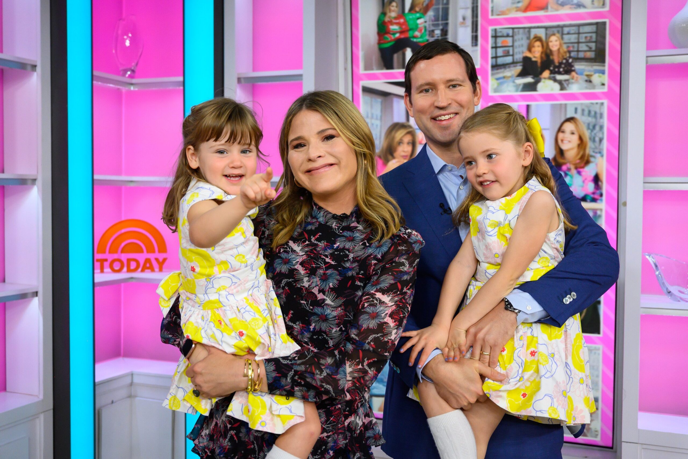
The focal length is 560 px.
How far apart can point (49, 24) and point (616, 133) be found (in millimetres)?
3054

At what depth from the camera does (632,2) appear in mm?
2619

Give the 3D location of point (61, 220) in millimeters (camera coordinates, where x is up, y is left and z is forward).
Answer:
(43, 1404, 2760)

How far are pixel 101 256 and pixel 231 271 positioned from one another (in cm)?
210

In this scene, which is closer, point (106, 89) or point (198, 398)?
point (198, 398)

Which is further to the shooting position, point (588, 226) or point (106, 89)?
point (106, 89)

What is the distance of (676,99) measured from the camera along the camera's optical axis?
297 centimetres

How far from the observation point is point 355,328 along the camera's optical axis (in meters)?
1.44

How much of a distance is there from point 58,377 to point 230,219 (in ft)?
6.78

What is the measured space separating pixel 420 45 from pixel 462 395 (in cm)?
243

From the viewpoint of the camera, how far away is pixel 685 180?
265 cm

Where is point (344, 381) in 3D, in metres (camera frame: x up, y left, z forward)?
(-0.38, 0.00, 1.41)

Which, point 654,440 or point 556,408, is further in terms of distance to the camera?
point 654,440

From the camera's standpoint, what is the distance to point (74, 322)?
278cm

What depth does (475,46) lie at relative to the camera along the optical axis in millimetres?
3328

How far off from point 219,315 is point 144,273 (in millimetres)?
2024

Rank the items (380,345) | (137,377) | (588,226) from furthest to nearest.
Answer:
(137,377), (588,226), (380,345)

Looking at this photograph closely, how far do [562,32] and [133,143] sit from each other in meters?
2.72

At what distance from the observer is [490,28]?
3.29 m

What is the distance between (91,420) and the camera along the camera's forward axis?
2854 millimetres

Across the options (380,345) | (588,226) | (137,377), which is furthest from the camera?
(137,377)

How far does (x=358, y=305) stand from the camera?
4.97 feet

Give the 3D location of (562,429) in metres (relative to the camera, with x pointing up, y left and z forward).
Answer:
(-0.65, -0.71, 1.81)
